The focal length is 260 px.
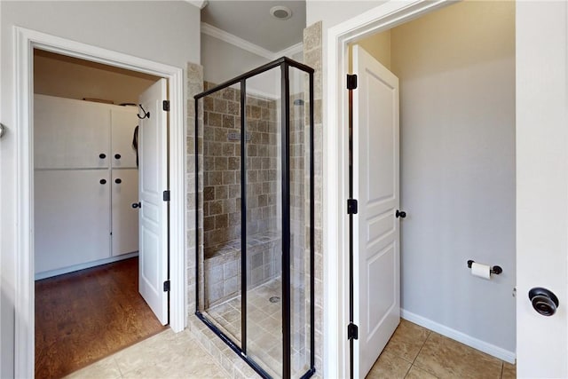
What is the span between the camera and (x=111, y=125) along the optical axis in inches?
134

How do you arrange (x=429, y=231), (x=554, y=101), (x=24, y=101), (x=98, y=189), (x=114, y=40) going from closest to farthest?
(x=554, y=101) → (x=24, y=101) → (x=114, y=40) → (x=429, y=231) → (x=98, y=189)

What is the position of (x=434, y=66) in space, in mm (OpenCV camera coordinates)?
(1139, -934, 1989)

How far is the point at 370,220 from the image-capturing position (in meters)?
1.64

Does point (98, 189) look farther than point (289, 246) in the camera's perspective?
Yes

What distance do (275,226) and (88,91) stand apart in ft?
12.1

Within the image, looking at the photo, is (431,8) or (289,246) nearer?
(431,8)

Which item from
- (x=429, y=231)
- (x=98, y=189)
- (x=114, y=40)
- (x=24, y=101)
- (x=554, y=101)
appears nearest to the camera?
(x=554, y=101)

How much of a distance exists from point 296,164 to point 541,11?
1117 millimetres

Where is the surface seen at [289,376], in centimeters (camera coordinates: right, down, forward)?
(3, 105, 148)

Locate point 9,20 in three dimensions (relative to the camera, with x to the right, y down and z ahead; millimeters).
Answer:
(-1461, -897, 1397)

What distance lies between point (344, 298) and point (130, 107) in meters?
3.65

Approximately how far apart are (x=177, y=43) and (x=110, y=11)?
444 millimetres

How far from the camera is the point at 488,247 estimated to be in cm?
181

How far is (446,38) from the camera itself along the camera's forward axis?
1.93 m

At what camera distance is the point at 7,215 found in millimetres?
1406

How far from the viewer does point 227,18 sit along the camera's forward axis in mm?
2381

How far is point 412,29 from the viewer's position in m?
2.08

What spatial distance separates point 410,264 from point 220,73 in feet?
8.43

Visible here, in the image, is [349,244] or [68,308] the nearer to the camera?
[349,244]

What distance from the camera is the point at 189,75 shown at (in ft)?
6.97

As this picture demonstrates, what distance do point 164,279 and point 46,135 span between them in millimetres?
2326

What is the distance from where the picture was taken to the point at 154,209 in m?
2.26
